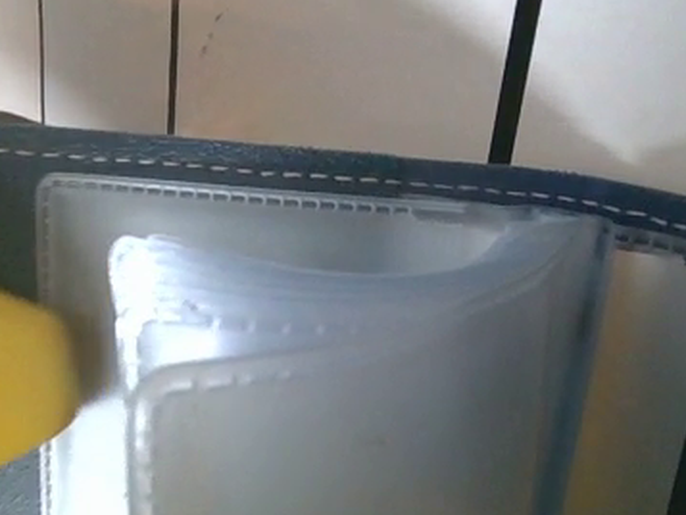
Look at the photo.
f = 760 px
Which is further off, the spot at <66, 364> or the spot at <369, 314>? Tell me briefly.
The spot at <66, 364>.
The spot at <646, 366> and the spot at <464, 83>: which is further from the camera? Answer in a sentence.
It would be the spot at <464, 83>.
How far is the spot at <489, 22> from where the picture was taken? Roughly is fine. Tell me briefly.
0.10 meters, roughly.
